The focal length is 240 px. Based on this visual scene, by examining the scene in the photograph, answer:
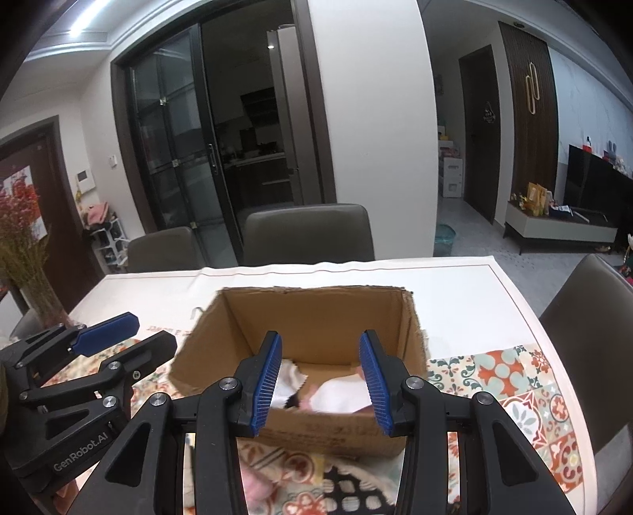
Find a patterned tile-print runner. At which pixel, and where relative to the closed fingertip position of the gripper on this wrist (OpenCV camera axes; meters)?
(514, 380), offset (0.297, 0.128, 0.129)

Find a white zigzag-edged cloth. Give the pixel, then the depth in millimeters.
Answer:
(287, 376), 327 millimeters

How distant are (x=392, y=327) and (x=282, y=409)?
0.177m

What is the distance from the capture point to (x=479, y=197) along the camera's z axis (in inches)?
99.57

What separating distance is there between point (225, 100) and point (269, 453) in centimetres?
392.7

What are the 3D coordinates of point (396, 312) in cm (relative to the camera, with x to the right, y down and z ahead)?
(8.9, 4.6, 27.2)

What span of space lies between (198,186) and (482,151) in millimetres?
3045

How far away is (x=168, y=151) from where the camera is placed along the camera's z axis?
135.1 centimetres

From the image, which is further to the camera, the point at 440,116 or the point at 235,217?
the point at 440,116

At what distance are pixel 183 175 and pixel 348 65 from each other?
130.7 cm

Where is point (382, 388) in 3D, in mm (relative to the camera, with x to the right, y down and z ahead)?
(22, 40, 77)

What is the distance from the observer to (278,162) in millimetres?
3101

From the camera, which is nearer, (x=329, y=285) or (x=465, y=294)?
(x=465, y=294)

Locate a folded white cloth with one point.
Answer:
[342,394]

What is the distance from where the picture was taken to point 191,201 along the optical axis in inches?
62.06

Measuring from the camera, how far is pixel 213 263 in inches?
74.05

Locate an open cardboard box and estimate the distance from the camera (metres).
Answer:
(316, 317), 0.296 metres

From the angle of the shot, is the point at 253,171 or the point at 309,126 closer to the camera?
the point at 309,126

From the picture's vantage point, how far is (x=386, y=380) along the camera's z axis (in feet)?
0.259

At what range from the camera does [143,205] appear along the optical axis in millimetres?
1543

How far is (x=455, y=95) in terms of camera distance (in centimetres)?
238.3
